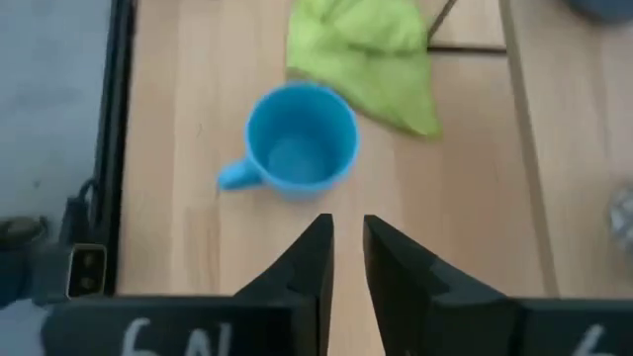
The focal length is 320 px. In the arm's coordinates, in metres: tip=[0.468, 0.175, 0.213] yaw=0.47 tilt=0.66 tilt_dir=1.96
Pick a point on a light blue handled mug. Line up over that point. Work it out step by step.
Light blue handled mug: at (302, 137)
Going straight down, the gripper lands at: (311, 259)
Offset right in the image ≈ -0.011 m
Offset up in the image ≈ 0.119 m
Image right, in the arm's axes = (cos(yaw), sin(yaw)) = (cos(0.47), sin(0.47)) = (0.892, 0.453)
Image up, in the arm's axes = (-sin(yaw), cos(yaw)) = (-0.453, 0.892)
Move = offset right × image right + offset up × image up = -0.011 × (0.892, 0.453) + 0.119 × (-0.453, 0.892) = (-0.064, 0.101) m
New position = tip + move = (0.468, 0.175) + (-0.064, 0.101) = (0.404, 0.276) m
Distance to move = √((-0.064)² + 0.101²) = 0.120 m
Lined up to begin with (within 0.02 m)? 0.120 ≥ 0.02, so no
